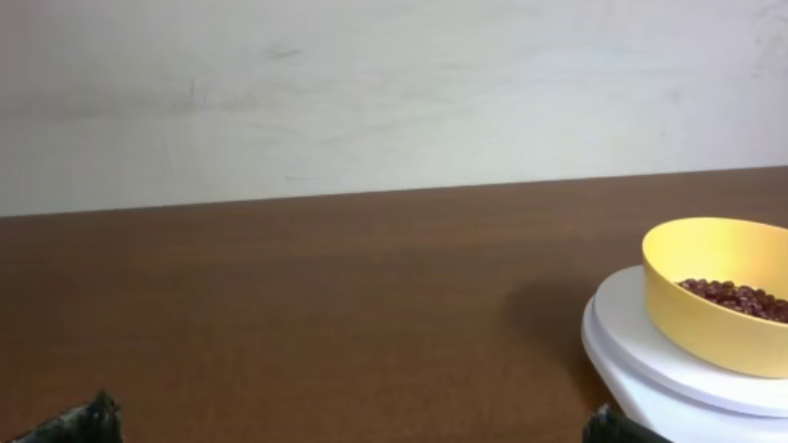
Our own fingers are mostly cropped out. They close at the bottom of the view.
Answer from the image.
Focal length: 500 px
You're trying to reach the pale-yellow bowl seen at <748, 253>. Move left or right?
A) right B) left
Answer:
A
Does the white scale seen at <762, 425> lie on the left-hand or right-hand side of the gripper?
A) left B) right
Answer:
B
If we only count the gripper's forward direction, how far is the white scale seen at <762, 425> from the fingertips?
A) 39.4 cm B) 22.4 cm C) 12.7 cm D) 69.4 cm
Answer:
C
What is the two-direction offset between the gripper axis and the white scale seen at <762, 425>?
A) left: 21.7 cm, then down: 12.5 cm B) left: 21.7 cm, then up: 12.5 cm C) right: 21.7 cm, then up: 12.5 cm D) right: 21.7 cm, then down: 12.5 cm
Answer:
D
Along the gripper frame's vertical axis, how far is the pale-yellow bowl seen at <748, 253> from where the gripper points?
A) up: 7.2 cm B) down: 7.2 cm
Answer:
B
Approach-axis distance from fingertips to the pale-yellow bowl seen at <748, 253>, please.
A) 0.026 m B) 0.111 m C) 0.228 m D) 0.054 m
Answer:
C
